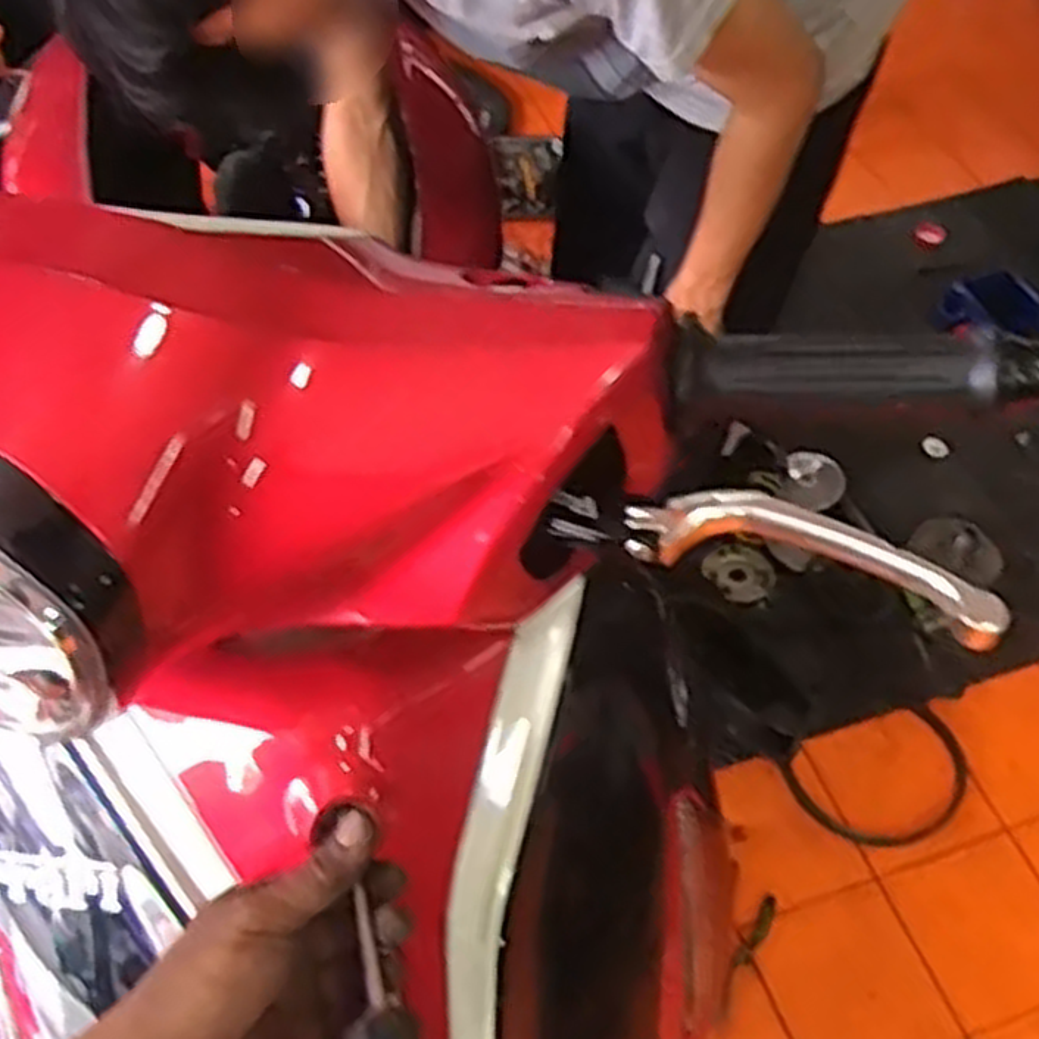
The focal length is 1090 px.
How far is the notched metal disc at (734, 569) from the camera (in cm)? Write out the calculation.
Endpoints: (700, 572), (776, 572)
Real size ≈ 11.6 cm
Size in the image = 776 - 700 = 76 px
Depth = focal length * real size / size in the image = 1090 * 11.6 / 76 = 166.4 cm
